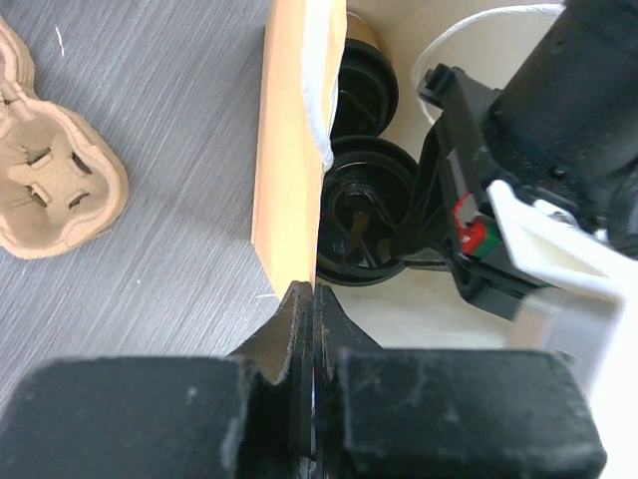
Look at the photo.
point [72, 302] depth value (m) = 0.366
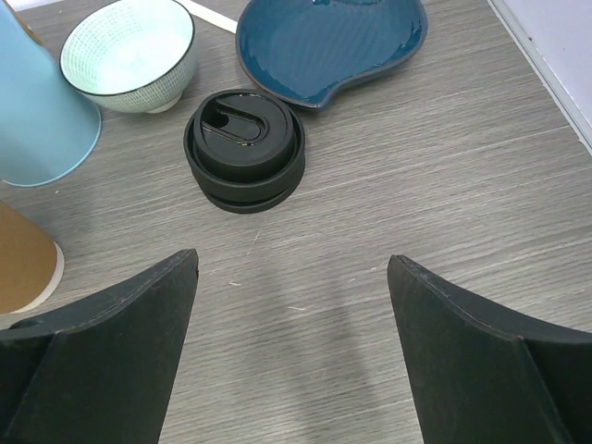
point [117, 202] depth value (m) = 0.299
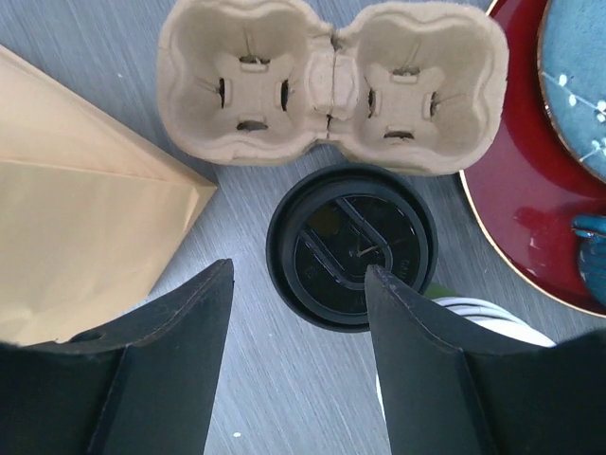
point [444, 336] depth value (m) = 0.075
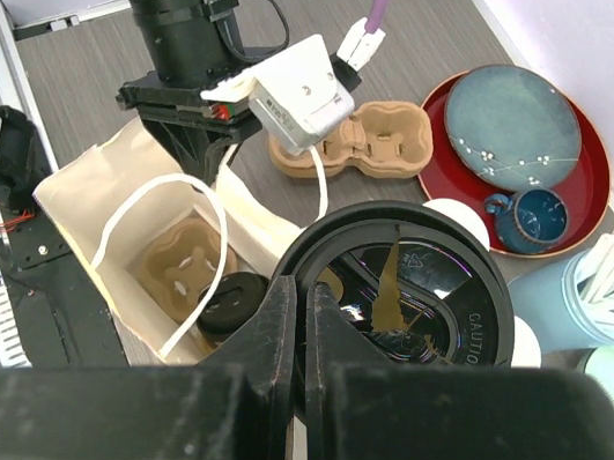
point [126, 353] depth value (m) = 0.535
